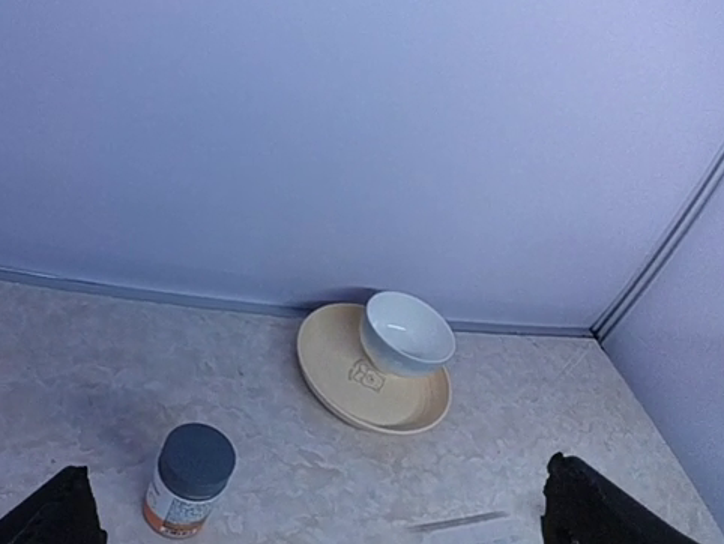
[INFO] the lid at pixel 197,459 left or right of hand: Left.
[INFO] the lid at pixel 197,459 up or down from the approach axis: Down.
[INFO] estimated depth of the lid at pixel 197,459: 13 inches.
